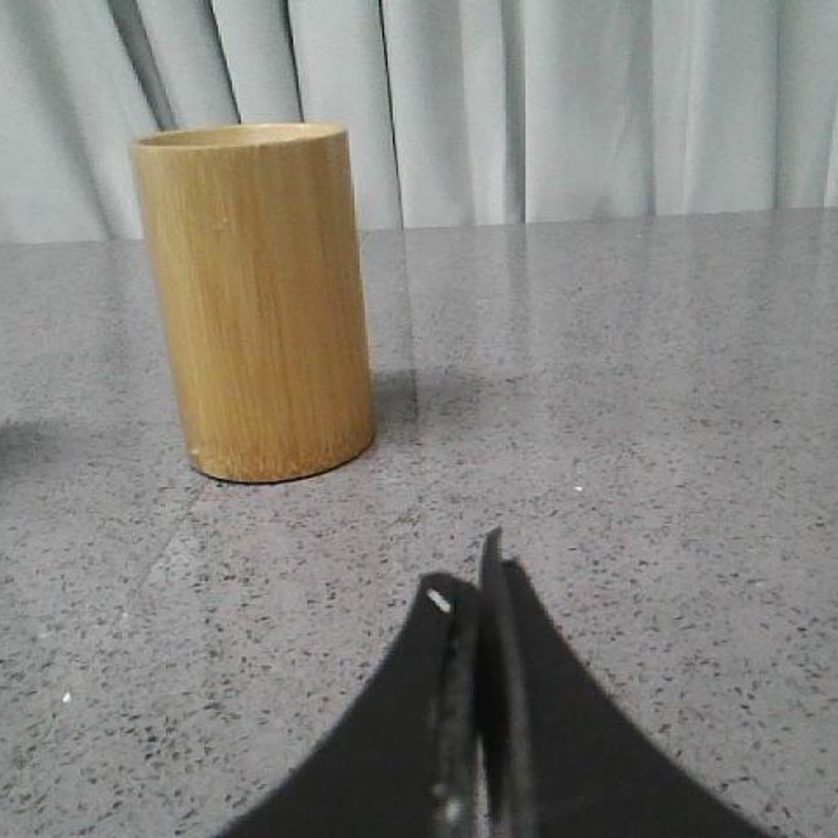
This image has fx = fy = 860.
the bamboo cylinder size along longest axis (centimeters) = 15.0
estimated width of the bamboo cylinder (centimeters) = 7.6
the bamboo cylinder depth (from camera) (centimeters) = 30.3
